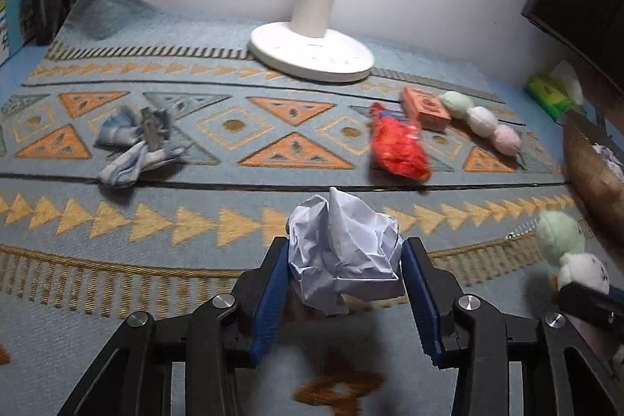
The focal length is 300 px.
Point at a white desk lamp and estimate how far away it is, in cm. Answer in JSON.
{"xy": [303, 48], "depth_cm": 32.3}
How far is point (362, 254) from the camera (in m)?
0.10
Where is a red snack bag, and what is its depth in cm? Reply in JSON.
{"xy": [398, 151], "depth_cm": 21.8}
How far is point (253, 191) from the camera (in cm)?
17.9
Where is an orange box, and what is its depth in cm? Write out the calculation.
Pixel: (422, 107)
Opposite edges: (401, 102), (450, 117)
Size in pixels = √((450 − 401)² + (117 − 102)²) = 51 px
Real size ≈ 5.3 cm
Distance = focal length × real size / size in pixels = 300 × 5.3 / 51 = 31.2 cm
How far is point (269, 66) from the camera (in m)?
0.30
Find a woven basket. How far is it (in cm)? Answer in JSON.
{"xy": [601, 204], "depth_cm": 24.4}
